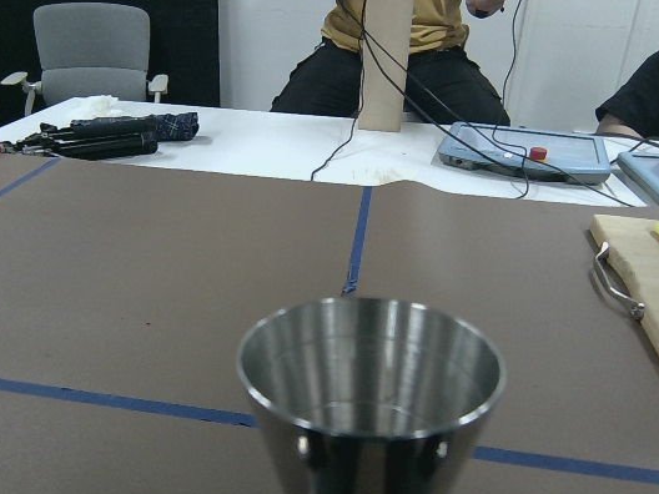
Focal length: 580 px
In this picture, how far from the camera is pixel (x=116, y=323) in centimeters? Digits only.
43.0

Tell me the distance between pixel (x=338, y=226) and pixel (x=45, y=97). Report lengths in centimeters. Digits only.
205.7

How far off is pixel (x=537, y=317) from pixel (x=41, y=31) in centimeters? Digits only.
230.6

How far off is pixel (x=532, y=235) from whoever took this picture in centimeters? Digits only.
60.0

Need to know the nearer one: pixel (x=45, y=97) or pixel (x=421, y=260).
pixel (x=421, y=260)

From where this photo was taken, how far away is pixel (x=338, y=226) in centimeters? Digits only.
59.7

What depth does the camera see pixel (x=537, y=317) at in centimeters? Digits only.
46.6

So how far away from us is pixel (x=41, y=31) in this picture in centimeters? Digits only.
217.6

